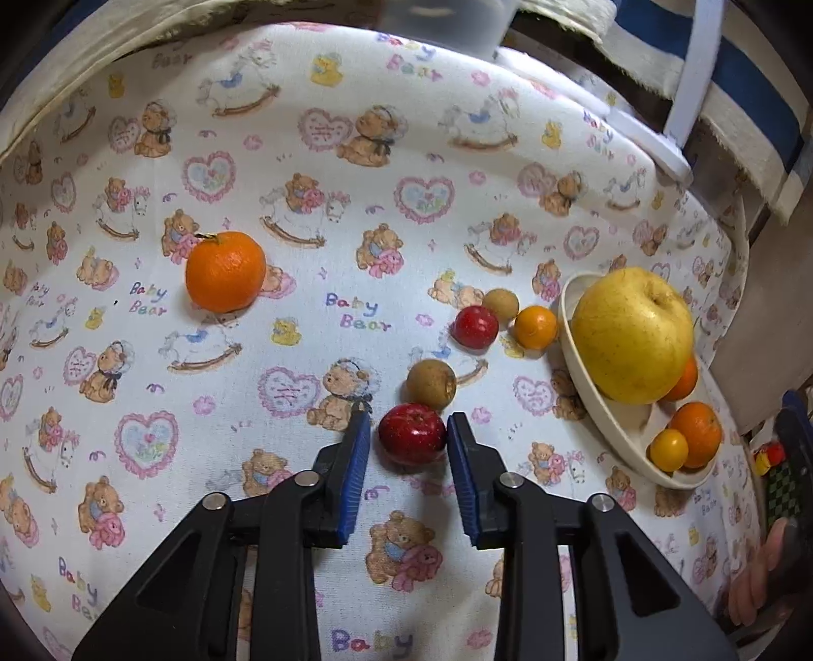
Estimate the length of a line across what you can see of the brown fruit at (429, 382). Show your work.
Physical size ≈ 2.2 cm
Edges: (408, 374), (455, 392)
Size in the image = √((455 − 408)² + (392 − 374)²) = 50 px
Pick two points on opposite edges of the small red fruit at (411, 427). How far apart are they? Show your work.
Physical size ≈ 2.6 cm
Edges: (410, 402), (413, 466)
Size in the image = √((413 − 410)² + (466 − 402)²) = 64 px
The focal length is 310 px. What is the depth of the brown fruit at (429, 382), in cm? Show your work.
Depth = focal length × physical size ÷ size in the image = 310 × 2.2 ÷ 50 = 13.6 cm
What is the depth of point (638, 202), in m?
0.182
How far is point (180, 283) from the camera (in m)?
0.151
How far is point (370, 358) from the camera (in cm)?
15.5
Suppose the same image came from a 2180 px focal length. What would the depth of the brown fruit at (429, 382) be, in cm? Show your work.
Depth = focal length × physical size ÷ size in the image = 2180 × 2.2 ÷ 50 = 95.9 cm
